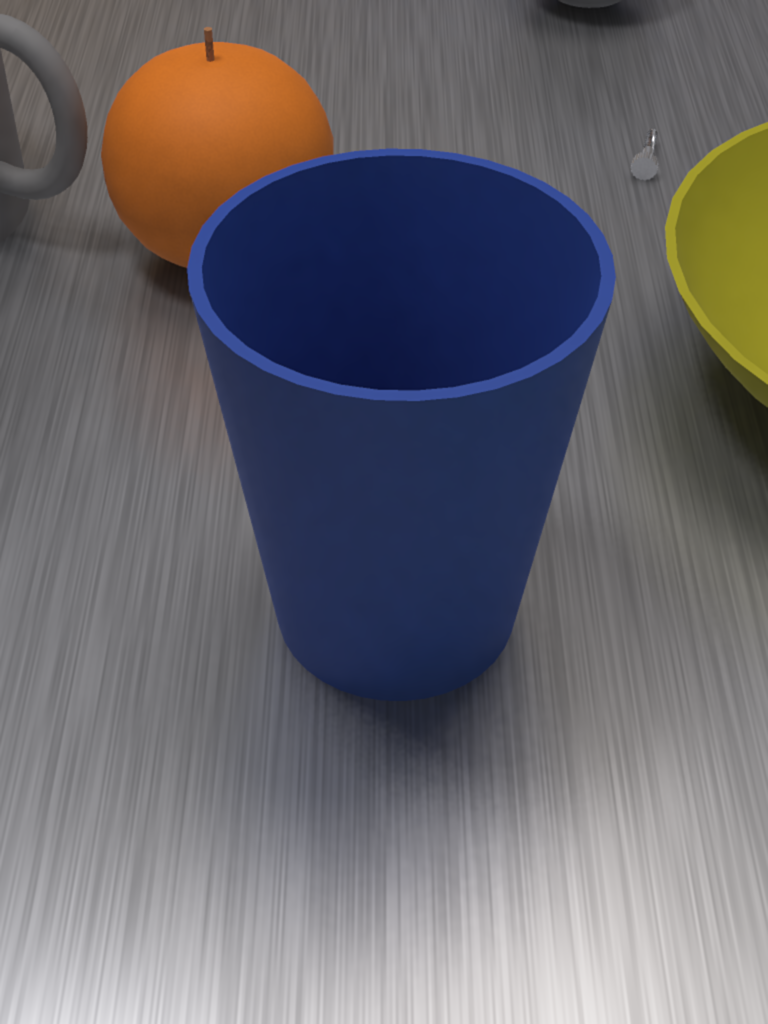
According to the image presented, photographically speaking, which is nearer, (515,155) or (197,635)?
(197,635)

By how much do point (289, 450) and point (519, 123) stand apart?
0.999 ft

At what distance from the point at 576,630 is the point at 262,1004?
0.128m

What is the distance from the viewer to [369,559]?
31.2cm

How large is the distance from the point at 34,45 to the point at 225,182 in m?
0.072

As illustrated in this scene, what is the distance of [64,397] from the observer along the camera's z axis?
43.9 cm

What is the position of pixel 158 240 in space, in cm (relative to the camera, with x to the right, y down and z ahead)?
(-7.2, -8.6, 45.6)

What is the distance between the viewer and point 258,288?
333mm

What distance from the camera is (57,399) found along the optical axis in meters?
0.438

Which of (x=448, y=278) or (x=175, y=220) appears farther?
(x=175, y=220)

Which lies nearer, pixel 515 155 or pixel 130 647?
pixel 130 647

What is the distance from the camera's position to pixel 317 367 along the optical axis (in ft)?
1.180

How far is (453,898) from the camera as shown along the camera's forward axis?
1.049 feet

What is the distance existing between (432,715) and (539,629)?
4.0 centimetres

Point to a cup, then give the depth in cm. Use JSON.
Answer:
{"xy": [399, 476], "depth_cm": 28.8}

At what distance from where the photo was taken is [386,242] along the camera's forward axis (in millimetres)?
345

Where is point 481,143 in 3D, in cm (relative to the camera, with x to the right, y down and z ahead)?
(3.7, -14.0, 54.4)

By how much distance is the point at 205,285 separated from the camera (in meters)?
0.301
